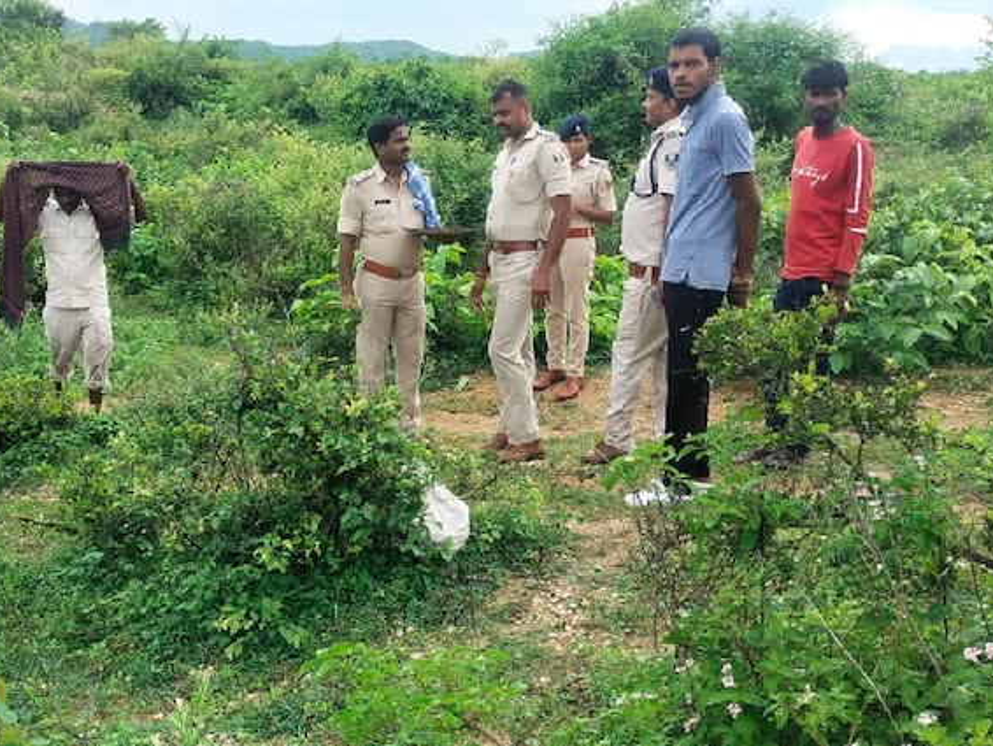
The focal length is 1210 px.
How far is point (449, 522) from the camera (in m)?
4.727
